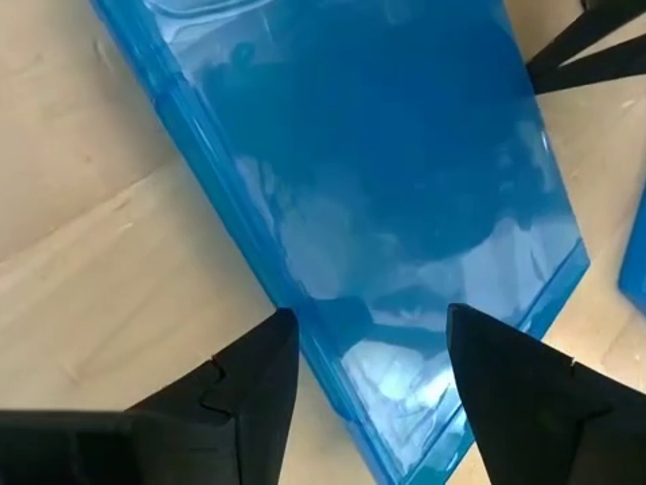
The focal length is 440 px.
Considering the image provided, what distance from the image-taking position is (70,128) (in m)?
0.107

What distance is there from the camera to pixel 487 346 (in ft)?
0.270

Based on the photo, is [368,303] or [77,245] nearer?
[77,245]

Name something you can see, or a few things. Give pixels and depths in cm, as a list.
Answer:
- blue case (345, 189): 13.7 cm

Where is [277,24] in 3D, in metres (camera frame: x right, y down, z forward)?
(-0.013, -0.063, 0.125)

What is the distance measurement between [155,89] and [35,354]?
0.071m

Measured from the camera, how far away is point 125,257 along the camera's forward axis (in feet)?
0.371

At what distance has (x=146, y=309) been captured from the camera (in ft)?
0.380

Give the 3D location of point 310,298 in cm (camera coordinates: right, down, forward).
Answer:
(-0.4, 1.7, 12.9)

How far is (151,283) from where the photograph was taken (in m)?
0.116

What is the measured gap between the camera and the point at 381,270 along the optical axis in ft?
0.472

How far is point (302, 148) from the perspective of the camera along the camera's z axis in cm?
12.9

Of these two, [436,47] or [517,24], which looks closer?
[436,47]

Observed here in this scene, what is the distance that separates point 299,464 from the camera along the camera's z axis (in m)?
0.140

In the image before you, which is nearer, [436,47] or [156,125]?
[156,125]

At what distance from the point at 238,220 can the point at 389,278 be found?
56 mm

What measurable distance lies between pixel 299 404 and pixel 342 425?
20 mm

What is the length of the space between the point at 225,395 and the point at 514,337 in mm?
55
